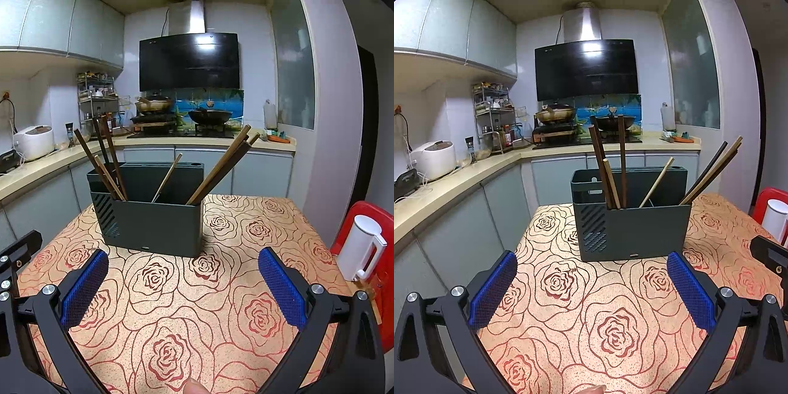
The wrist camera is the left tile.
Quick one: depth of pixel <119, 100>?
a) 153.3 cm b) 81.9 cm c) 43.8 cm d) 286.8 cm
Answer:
a) 153.3 cm
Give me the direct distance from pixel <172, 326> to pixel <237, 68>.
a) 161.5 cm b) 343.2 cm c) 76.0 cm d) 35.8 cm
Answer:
a) 161.5 cm
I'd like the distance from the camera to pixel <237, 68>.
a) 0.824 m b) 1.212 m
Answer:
b) 1.212 m
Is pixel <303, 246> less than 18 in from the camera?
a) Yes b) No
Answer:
a) Yes
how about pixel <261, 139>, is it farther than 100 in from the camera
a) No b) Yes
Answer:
a) No
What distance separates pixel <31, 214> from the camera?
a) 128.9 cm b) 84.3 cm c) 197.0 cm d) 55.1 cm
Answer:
d) 55.1 cm
